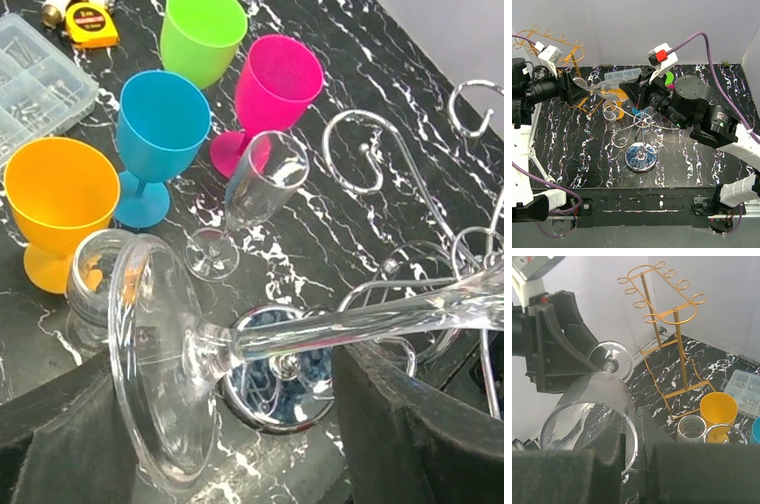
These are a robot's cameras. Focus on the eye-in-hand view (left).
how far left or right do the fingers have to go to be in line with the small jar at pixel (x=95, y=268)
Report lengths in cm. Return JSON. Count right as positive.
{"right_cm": -11.1}

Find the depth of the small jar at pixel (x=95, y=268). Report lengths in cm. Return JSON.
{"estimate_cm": 37.5}

